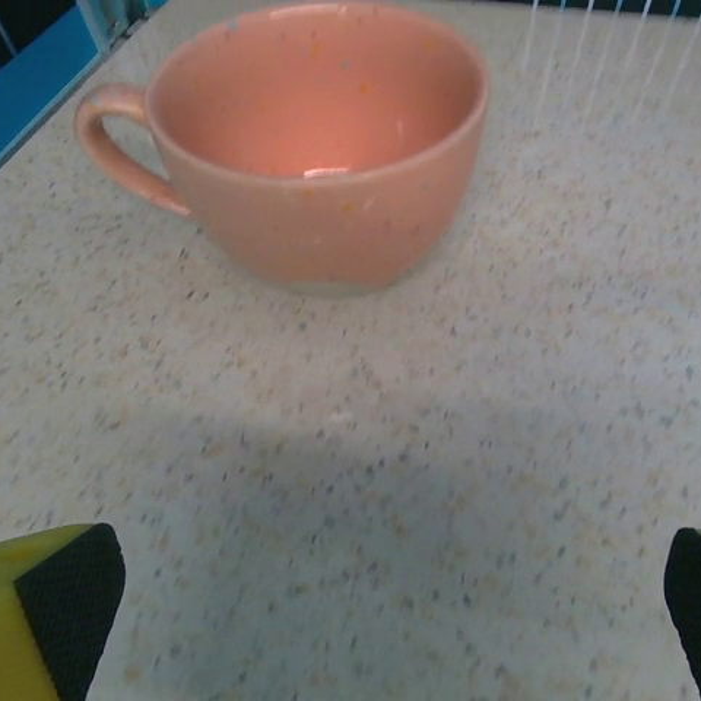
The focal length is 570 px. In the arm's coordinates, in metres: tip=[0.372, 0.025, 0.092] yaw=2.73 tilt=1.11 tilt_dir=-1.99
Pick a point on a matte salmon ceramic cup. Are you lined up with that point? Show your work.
Matte salmon ceramic cup: at (319, 139)
Spot straight below the gripper: (392, 646)
Error right in the image ≈ -0.033 m
Error up in the image ≈ 0.195 m
Image right, in the arm's axes = (cos(yaw), sin(yaw)) = (cos(2.73), sin(2.73)) = (-0.916, 0.400)
Image up, in the arm's axes = (-sin(yaw), cos(yaw)) = (-0.400, -0.916)
Move = error right × image right + error up × image up = -0.033 × (-0.916, 0.400) + 0.195 × (-0.400, -0.916) = (-0.048, -0.192) m
Target = tip + move = (0.372, 0.025) + (-0.048, -0.192) = (0.324, -0.167) m
Length of the move = √((-0.048)² + (-0.192)²) = 0.198 m
Lined up (within 0.02 m)? 0.198 ≥ 0.02, so no
